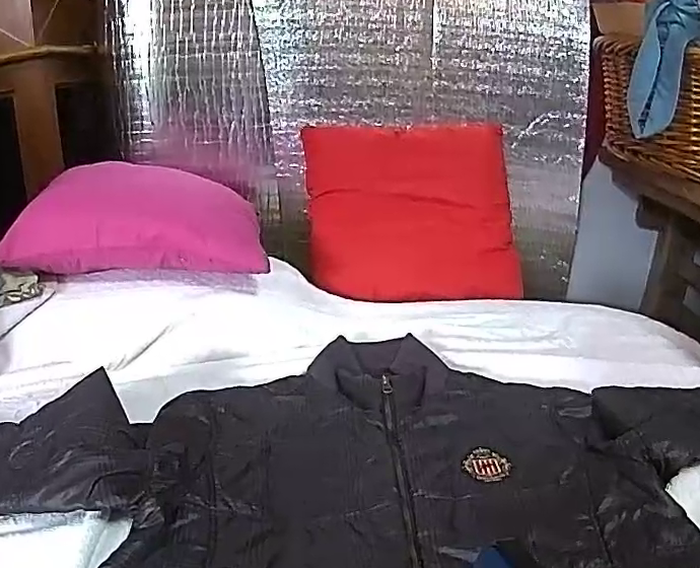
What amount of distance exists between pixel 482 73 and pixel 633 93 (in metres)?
0.404

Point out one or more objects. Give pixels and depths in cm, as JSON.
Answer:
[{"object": "red pillow", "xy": [411, 226], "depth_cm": 115.7}, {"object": "pink pillow", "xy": [137, 221], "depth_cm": 83.1}, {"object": "silver panel", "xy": [350, 74], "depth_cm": 122.6}]

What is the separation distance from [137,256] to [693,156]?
2.901ft

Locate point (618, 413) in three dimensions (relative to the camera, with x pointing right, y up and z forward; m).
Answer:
(0.291, -0.125, 0.610)

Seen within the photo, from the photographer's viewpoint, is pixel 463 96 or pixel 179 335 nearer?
pixel 179 335

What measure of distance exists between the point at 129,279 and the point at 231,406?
1.023 feet

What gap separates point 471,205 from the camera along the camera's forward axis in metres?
1.195

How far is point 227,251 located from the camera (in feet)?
2.788

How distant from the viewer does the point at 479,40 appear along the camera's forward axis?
1.196 metres

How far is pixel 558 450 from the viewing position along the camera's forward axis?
57.7 centimetres

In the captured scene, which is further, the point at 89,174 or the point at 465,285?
the point at 465,285

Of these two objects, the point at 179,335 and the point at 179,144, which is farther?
the point at 179,144

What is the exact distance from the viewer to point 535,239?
53.09 inches

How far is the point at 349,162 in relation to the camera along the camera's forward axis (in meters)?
1.221

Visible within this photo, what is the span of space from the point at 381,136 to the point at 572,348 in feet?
1.921

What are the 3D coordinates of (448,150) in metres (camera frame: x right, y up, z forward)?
(0.206, 0.269, 1.235)

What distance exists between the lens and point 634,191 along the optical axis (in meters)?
1.331

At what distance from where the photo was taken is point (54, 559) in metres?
0.419
